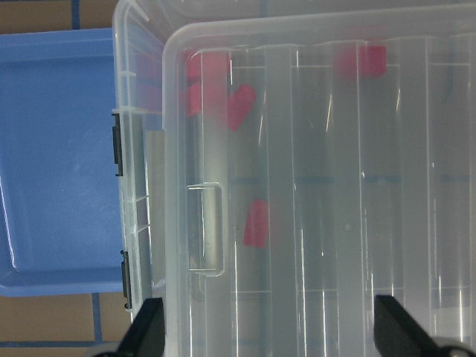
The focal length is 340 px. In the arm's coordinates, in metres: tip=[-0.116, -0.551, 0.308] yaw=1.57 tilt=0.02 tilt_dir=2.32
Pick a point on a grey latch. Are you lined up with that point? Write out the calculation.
Grey latch: at (117, 152)
Spot straight below the gripper: (247, 200)
Error right in the image: about -0.114 m
Error up in the image: about 0.070 m
Image right, in the arm's axes = (cos(yaw), sin(yaw)) = (cos(1.57), sin(1.57)) = (0.001, 1.000)
Image up, in the arm's axes = (-sin(yaw), cos(yaw)) = (-1.000, 0.001)
Move = error right * image right + error up * image up = -0.114 * (0.001, 1.000) + 0.070 * (-1.000, 0.001) = (-0.070, -0.114) m
New position = tip + move = (-0.116, -0.551) + (-0.070, -0.114) = (-0.186, -0.665) m
Distance to move = sqrt((-0.070)^2 + (-0.114)^2) = 0.134 m
Lined up (within 0.02 m)? 0.134 >= 0.02, so no
